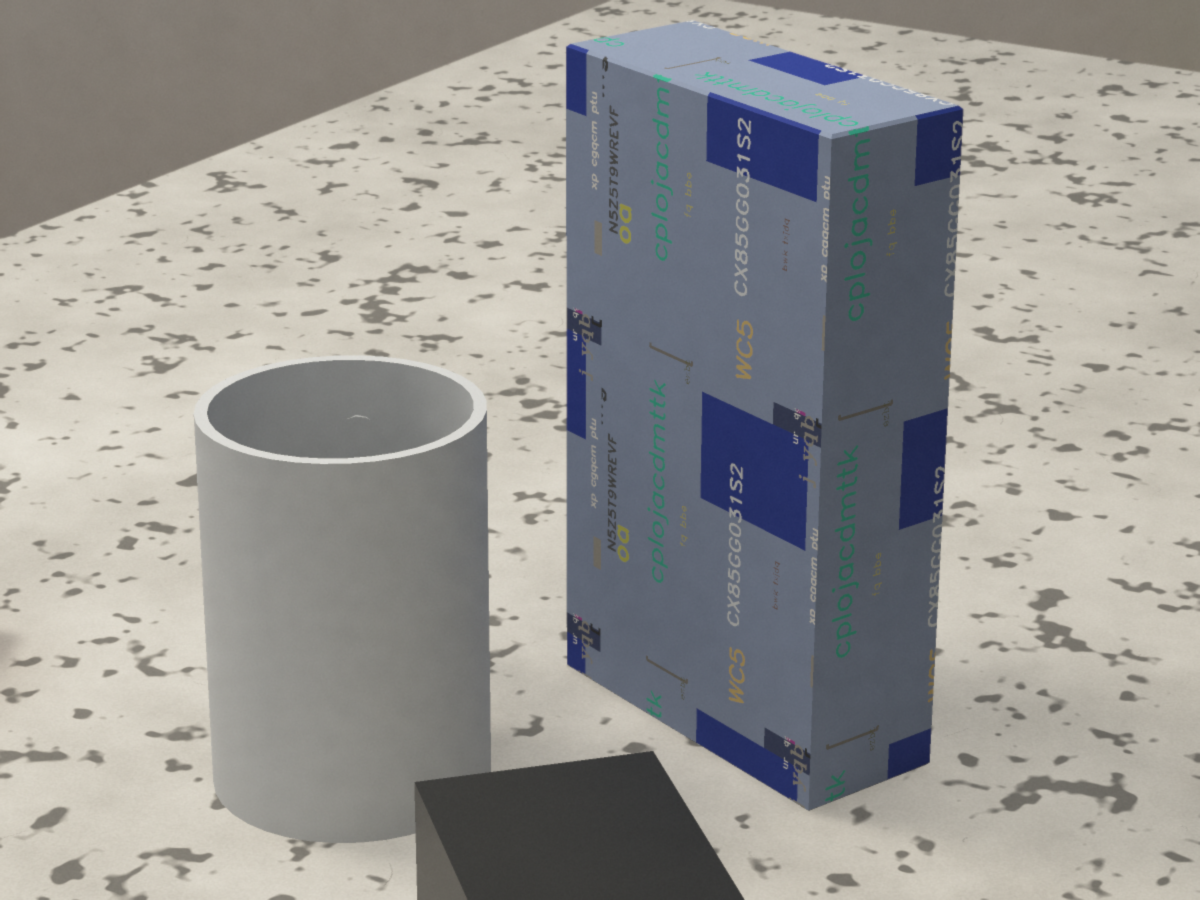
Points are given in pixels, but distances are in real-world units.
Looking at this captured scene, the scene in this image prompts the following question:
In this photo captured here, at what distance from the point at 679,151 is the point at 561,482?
21.9 cm

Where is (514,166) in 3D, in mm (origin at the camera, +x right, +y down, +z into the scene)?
(-34, -113, 1182)

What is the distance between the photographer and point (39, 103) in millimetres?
3608

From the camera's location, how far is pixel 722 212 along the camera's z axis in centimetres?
67.7

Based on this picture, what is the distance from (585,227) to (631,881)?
0.21 meters

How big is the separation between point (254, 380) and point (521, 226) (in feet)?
1.36

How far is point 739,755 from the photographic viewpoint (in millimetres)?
721

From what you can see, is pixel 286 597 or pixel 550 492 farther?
pixel 550 492

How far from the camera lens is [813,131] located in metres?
0.65

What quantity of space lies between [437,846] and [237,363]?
1.404 feet

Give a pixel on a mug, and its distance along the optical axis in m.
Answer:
[343,590], 0.666 m

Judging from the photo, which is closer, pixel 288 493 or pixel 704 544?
pixel 288 493

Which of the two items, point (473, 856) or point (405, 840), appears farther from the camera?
point (405, 840)

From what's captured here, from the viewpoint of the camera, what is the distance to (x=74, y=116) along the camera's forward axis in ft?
11.85

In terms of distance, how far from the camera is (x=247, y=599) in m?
0.67

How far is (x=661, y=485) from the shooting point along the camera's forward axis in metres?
0.72

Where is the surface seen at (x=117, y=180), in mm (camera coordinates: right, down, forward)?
(-591, -330, 3642)

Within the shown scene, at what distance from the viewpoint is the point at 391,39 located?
3.56 m
